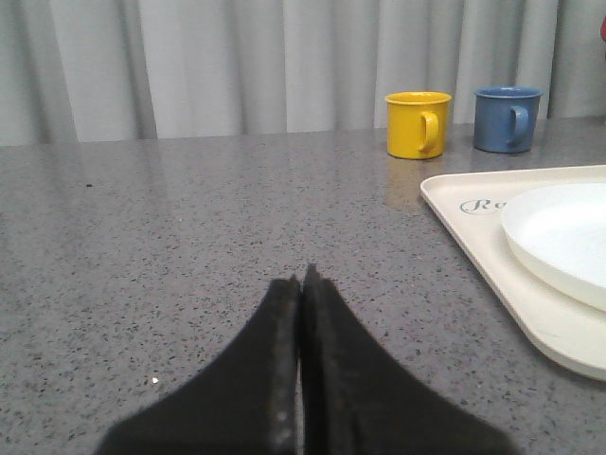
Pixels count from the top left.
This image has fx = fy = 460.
camera-to-tray at (455, 210) distance (cm): 40
farther from lens, point (579, 79) or point (82, 423): point (579, 79)
point (543, 261) depth estimate (cm): 27
depth to point (200, 286) (cm): 31
est. distance point (543, 261) to the tray at (455, 210) (cm): 13
point (355, 41) distance from lens (cm): 69
point (288, 105) depth estimate (cm): 71
